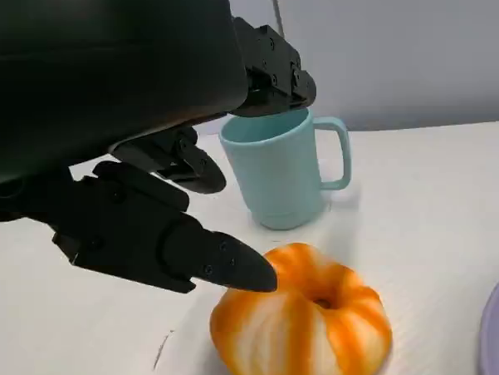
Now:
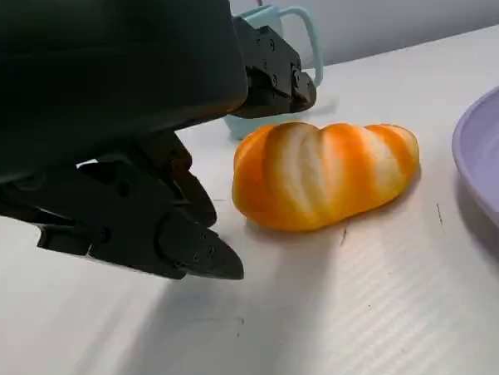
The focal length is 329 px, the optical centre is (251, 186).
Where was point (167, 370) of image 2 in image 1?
out of view
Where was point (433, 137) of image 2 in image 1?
[455, 280]
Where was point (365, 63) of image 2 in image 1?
[389, 139]
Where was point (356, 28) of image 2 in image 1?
[383, 97]
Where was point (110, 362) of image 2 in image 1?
out of view
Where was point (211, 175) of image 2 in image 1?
hidden
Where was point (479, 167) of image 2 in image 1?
out of view
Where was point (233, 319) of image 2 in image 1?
out of view
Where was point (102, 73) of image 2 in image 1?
on the gripper
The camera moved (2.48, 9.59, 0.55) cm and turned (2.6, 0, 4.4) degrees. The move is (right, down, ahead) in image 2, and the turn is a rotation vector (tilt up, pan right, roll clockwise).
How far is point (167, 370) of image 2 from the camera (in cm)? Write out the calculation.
Match in image 1: out of view, so can't triangulate
Depth by eye ≈ 13.5 cm
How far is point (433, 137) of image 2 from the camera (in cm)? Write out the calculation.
Match in image 1: (455, 280)
Lens distortion: small
With the camera's turn undone = (455, 280) rotated by (-2.6, 0, -4.4) degrees = (465, 280)
Parallax in y = 280 - 137 = 143 px
Pixels from centre = 280 - 186 = 94 px
Depth = (focal length · move down - pixels from centre · move ahead) / parallax = (329 · 9.59 - 94 · 0.55) / 143 = (3155.11 - 51.7) / 143 = 3103.41 / 143 = 21.7 cm
